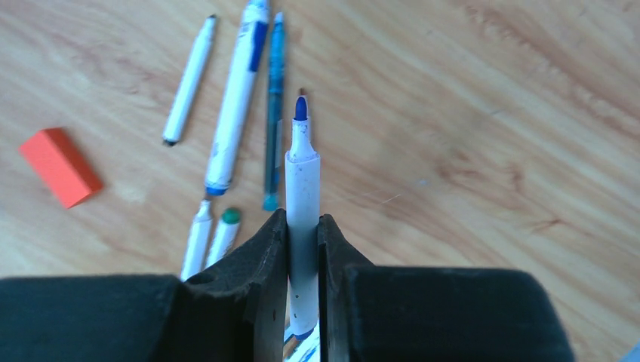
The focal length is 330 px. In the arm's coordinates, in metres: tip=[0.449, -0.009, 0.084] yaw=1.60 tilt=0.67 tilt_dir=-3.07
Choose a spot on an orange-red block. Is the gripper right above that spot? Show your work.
Orange-red block: pixel (50, 151)
Where the gripper would land: (303, 218)
Error right in the picture ≈ -0.171 m
Error up in the picture ≈ 0.025 m
Picture right, in the arm's axes = (cos(yaw), sin(yaw)) = (cos(1.60), sin(1.60)) = (-0.029, 1.000)
Picture up, in the arm's axes = (-sin(yaw), cos(yaw)) = (-1.000, -0.029)
Move = error right · picture right + error up · picture up = -0.171 · (-0.029, 1.000) + 0.025 · (-1.000, -0.029) = (-0.020, -0.172) m
New position = tip + move = (0.449, -0.009) + (-0.020, -0.172) = (0.429, -0.181) m
Distance to move = √((-0.020)² + (-0.172)²) = 0.173 m
Lined up (within 0.02 m)? 0.173 ≥ 0.02, so no
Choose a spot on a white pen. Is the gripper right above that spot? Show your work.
White pen: pixel (252, 34)
Where the gripper would land: (303, 218)
Error right in the picture ≈ -0.031 m
Error up in the picture ≈ 0.091 m
Picture right, in the arm's axes = (cos(yaw), sin(yaw)) = (cos(1.60), sin(1.60)) = (-0.029, 1.000)
Picture up, in the arm's axes = (-sin(yaw), cos(yaw)) = (-1.000, -0.029)
Move = error right · picture right + error up · picture up = -0.031 · (-0.029, 1.000) + 0.091 · (-1.000, -0.029) = (-0.090, -0.034) m
New position = tip + move = (0.449, -0.009) + (-0.090, -0.034) = (0.359, -0.043) m
Distance to move = √((-0.090)² + (-0.034)²) = 0.096 m
Lined up (within 0.02 m)? 0.096 ≥ 0.02, so no
